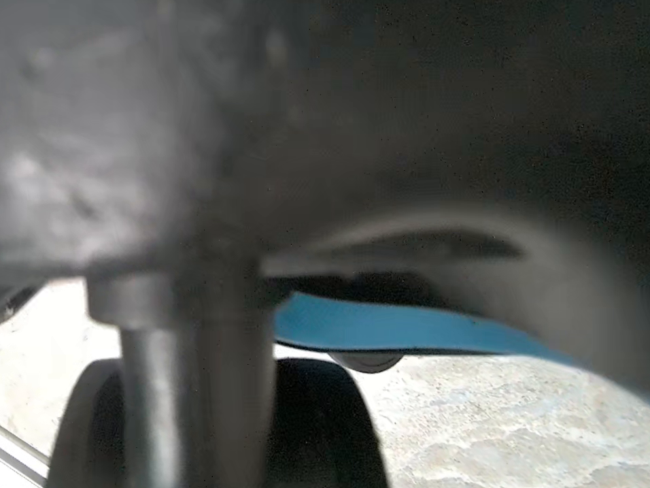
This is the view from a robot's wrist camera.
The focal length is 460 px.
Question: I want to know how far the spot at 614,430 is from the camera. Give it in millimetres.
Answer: Estimated at 277 mm.

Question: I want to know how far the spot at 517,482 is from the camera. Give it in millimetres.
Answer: Estimated at 284 mm.

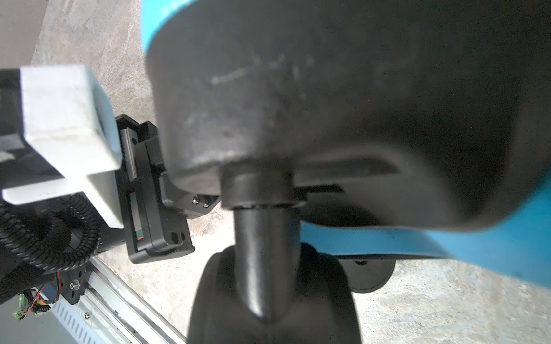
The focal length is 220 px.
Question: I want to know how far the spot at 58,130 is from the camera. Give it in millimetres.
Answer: Estimated at 68 mm.

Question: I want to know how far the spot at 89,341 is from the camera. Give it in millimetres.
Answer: Estimated at 314 mm.

